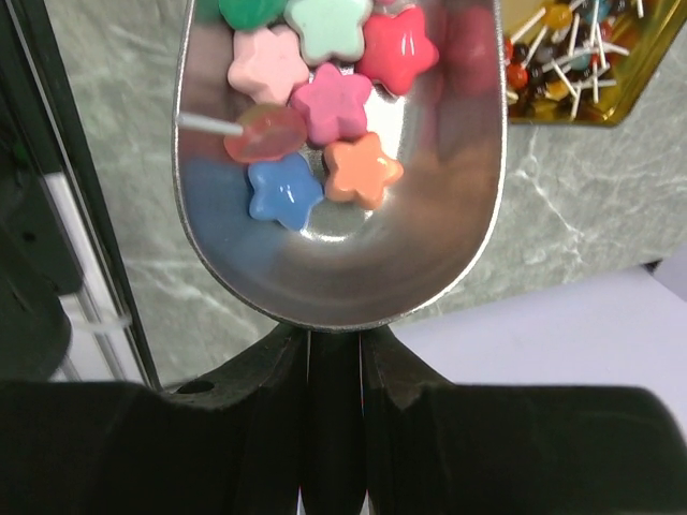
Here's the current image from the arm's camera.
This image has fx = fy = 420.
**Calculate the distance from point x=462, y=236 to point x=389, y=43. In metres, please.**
Somewhere around 0.058 m.

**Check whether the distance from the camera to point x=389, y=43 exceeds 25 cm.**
no

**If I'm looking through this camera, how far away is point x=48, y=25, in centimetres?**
Looks like 18.4 cm.

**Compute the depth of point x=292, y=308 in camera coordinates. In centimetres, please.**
It's about 11.0 cm away.

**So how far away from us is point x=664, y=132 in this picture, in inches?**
It's about 16.3 in away.

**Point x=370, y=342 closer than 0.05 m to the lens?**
no

